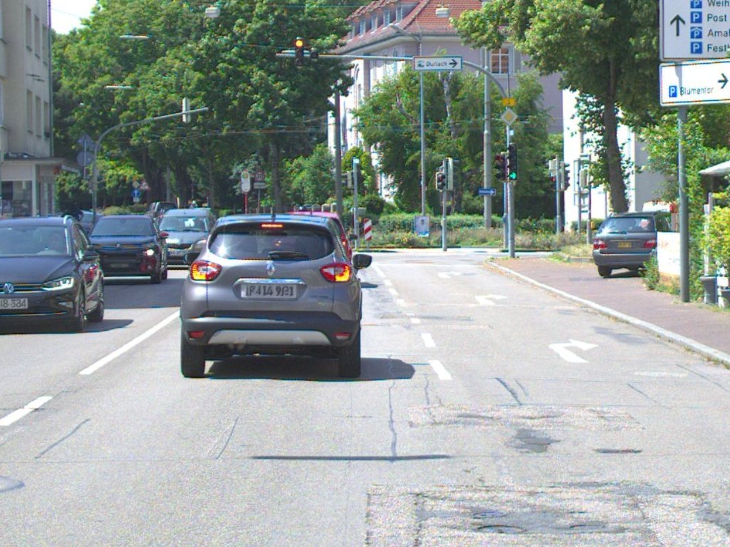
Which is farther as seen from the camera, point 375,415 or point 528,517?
point 375,415

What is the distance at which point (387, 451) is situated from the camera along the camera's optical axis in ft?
53.3

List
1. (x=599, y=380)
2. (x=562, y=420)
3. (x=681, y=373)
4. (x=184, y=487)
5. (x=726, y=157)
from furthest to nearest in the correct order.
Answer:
(x=726, y=157) > (x=681, y=373) > (x=599, y=380) > (x=562, y=420) > (x=184, y=487)

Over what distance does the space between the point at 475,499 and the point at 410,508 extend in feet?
1.86

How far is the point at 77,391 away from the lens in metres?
21.6

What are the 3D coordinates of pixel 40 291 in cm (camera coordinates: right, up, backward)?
(-436, -24, -3310)

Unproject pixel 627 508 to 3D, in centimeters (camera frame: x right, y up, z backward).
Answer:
(143, -127, -1331)

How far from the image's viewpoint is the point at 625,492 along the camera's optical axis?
46.1ft

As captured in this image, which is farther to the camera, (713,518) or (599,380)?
(599,380)

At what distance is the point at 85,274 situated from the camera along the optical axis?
33424 millimetres

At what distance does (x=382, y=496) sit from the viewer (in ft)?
44.5

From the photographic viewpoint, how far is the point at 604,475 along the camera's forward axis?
14.9 metres

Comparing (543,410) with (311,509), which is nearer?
(311,509)

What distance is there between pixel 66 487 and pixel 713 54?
28.5 meters

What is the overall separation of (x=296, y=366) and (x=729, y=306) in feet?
48.3

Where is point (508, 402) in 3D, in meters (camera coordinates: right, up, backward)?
(1.19, -1.06, -20.25)

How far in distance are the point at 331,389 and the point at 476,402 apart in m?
1.95

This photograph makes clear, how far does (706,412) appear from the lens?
781 inches

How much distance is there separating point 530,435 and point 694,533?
5.15m

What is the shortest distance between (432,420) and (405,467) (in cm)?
349

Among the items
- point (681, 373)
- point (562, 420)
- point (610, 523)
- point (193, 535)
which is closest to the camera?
point (193, 535)

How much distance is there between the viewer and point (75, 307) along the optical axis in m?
33.4

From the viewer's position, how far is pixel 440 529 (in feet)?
41.0
